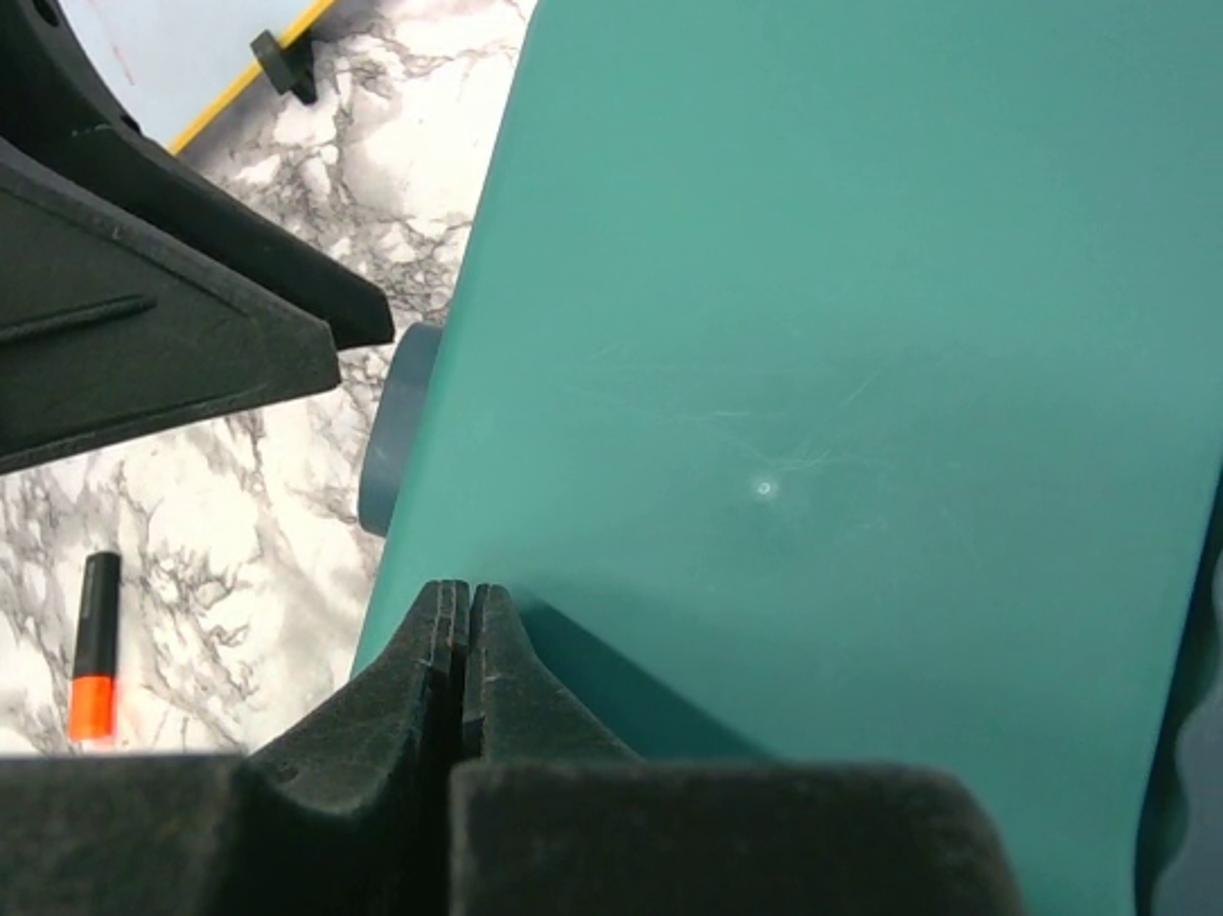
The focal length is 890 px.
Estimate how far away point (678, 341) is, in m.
0.15
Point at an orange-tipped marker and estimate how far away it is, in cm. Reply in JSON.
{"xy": [98, 641], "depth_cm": 49.7}
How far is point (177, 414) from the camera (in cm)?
16.6
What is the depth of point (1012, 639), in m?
0.12
